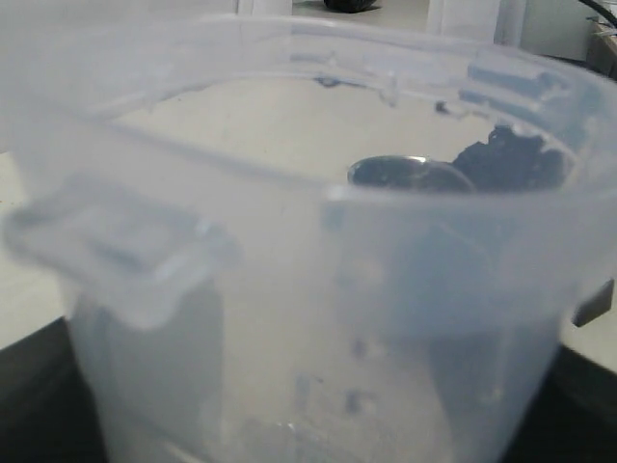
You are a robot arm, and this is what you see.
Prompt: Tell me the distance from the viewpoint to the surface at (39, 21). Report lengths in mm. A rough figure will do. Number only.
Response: 444

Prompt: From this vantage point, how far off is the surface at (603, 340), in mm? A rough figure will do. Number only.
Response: 258

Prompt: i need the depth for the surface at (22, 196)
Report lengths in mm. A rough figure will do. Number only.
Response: 355

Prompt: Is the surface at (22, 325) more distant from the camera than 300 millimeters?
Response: no

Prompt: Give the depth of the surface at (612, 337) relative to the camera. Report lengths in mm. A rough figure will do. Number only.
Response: 259

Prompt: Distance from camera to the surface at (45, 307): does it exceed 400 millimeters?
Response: no

